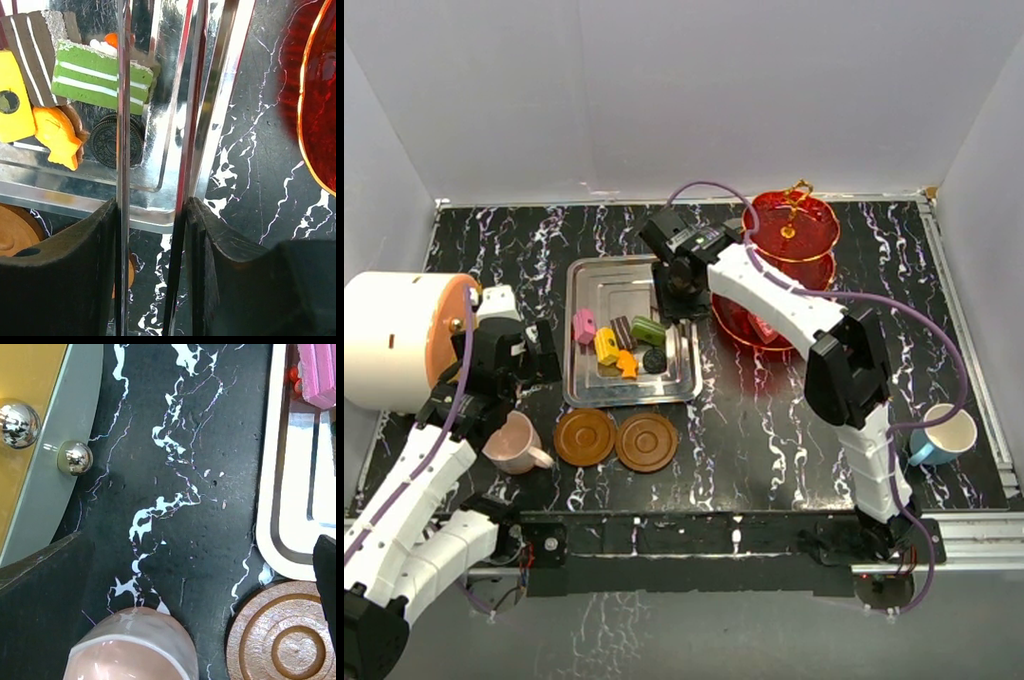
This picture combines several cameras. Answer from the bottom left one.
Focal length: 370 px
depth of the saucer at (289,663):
28 centimetres
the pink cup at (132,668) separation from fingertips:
18 centimetres
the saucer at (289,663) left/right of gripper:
right
